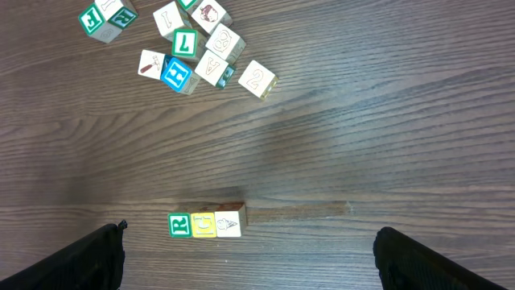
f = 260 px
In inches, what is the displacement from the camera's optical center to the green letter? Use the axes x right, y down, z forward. (-3.6, 3.8, 12.4)
